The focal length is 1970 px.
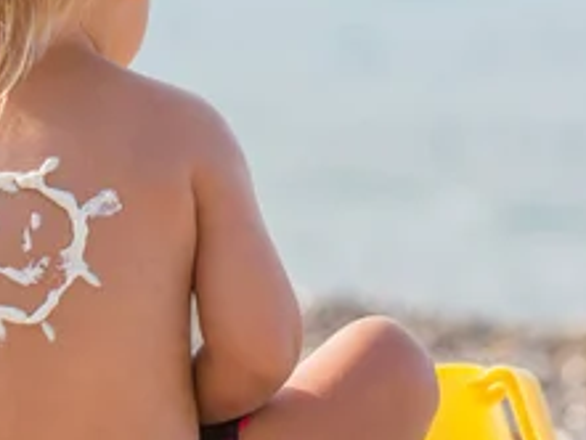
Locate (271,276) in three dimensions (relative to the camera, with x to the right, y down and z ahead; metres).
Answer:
(-0.02, 0.06, 2.05)

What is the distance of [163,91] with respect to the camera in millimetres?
2033

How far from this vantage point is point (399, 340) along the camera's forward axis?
2204 mm

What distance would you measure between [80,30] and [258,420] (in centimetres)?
48

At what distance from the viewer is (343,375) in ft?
7.16

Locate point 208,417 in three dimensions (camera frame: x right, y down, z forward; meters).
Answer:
(-0.09, 0.22, 2.16)

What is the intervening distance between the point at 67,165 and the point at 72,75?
0.10 meters

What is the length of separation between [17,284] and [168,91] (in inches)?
10.1

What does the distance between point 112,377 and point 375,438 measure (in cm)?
34

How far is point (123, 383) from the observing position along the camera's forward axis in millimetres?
2012

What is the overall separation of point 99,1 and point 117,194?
227mm

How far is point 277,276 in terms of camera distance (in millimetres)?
2062

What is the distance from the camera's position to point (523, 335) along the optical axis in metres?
5.47

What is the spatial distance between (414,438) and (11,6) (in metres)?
0.66

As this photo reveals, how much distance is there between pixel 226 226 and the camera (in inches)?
79.8

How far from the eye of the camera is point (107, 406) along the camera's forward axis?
201 centimetres

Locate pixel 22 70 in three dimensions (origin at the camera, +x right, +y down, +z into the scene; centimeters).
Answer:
(-28, -15, 201)

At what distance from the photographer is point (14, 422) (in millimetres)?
2001
